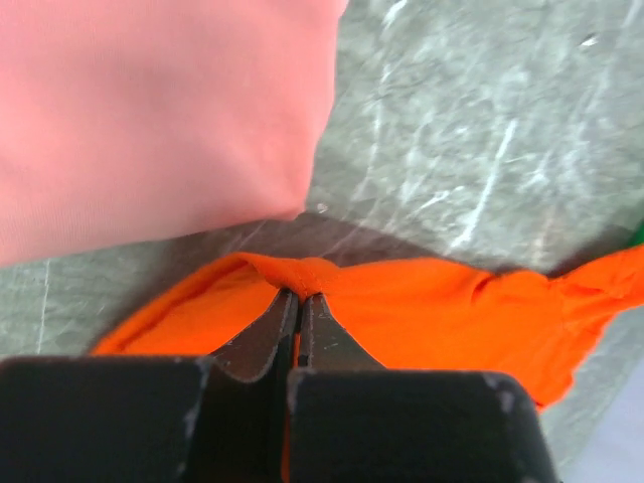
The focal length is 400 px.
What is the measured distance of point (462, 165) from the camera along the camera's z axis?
0.294m

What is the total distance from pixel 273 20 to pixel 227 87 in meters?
0.026

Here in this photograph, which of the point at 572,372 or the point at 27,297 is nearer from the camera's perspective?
the point at 27,297

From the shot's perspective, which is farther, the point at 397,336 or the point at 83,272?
the point at 397,336

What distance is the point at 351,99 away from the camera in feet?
0.751

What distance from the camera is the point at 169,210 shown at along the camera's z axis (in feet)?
0.428

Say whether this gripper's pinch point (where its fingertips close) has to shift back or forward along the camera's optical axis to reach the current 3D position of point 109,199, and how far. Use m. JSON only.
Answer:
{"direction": "back", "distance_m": 0.033}

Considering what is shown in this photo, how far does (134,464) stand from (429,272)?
302 mm

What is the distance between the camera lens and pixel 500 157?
31.2cm

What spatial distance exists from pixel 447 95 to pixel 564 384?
45.5 centimetres

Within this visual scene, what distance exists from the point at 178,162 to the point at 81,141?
0.090ft

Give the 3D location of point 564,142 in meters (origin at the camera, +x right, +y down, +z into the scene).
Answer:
(0.214, -0.090, 0.343)

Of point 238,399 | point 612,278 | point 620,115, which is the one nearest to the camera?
point 238,399

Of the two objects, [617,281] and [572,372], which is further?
[572,372]

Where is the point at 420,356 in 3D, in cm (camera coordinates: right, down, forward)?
(8.9, 10.1, 35.2)

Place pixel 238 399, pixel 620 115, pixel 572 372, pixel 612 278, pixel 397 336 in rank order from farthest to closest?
pixel 572 372 > pixel 612 278 > pixel 620 115 > pixel 397 336 > pixel 238 399

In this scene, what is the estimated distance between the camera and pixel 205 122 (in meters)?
0.128

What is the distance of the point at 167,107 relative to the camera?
119 mm

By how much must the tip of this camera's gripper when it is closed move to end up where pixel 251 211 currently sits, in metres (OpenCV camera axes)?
(-0.022, -0.030, 0.006)

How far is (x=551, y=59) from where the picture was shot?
0.296 m

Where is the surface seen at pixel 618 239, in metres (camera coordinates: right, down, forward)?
(0.363, -0.005, 0.475)

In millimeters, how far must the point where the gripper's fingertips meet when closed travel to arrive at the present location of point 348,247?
127

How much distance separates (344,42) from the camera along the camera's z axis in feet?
0.700

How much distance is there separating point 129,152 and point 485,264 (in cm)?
32.3

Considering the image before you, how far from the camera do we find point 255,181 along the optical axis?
14.8 centimetres

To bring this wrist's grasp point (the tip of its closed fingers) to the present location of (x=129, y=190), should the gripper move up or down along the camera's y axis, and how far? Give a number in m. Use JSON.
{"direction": "up", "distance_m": 0.034}

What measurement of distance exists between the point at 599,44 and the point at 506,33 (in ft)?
0.367
